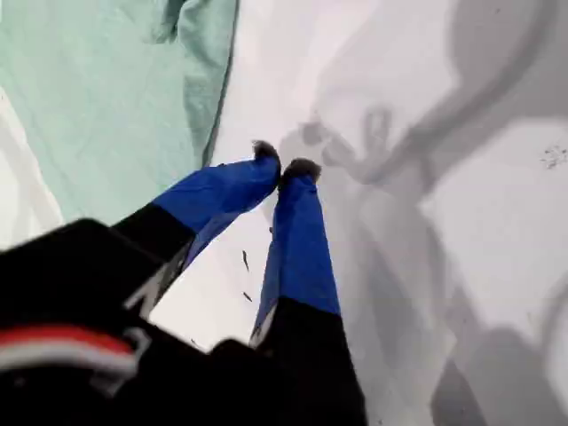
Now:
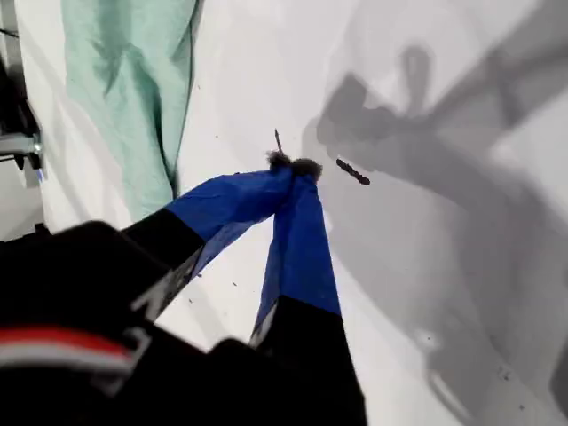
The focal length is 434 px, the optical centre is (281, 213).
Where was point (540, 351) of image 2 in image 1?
[420, 395]
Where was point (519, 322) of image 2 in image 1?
[407, 372]
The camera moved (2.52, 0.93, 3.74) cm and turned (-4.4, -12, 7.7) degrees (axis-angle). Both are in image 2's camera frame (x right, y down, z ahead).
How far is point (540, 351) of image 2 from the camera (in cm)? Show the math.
Same point in image 1: (420, 395)
Lens distortion: small
Corrected for the turn = (420, 395) rotated by (4.4, 12, -7.7) degrees = (547, 345)
Parallax in x = 547 - 540 = 7 px, too small to triangulate
Depth ~ 14.1 cm
